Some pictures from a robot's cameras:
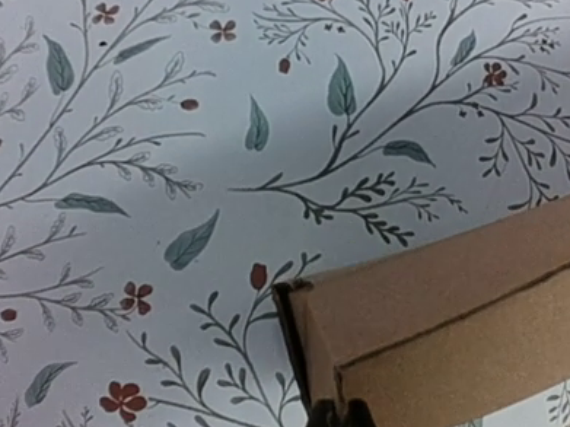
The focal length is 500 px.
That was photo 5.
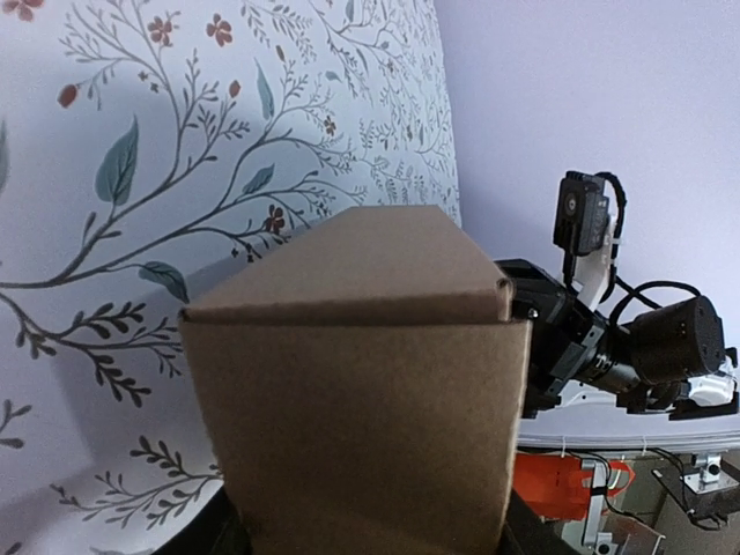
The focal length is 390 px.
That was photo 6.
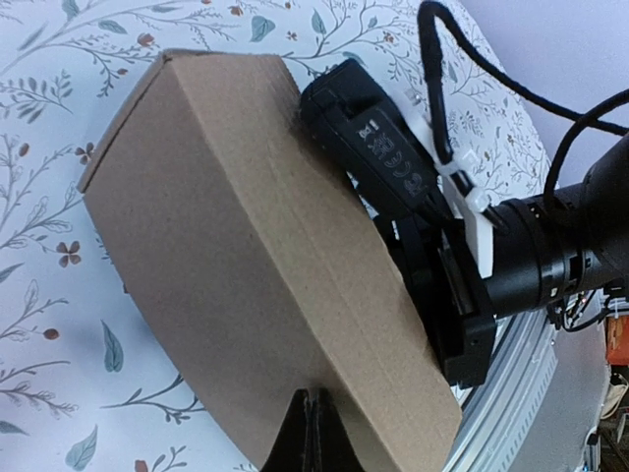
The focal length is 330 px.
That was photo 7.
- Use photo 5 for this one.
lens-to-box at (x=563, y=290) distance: 122mm
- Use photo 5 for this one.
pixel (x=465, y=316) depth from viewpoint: 118mm
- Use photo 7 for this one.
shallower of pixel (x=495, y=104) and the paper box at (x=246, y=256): The paper box at (x=246, y=256)
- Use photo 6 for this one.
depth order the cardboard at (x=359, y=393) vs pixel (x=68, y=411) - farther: Pixel (x=68, y=411)
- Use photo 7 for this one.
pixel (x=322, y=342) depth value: 88mm
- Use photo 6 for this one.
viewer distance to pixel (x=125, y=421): 108mm
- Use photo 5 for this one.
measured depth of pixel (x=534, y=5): 258mm
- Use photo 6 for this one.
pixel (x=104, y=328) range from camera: 104mm
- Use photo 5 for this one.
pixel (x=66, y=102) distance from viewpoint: 220mm
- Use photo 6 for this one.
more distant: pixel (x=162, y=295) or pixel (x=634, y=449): Pixel (x=634, y=449)
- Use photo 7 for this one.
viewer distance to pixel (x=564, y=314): 381mm
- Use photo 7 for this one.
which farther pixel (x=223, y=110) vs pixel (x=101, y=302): Pixel (x=101, y=302)
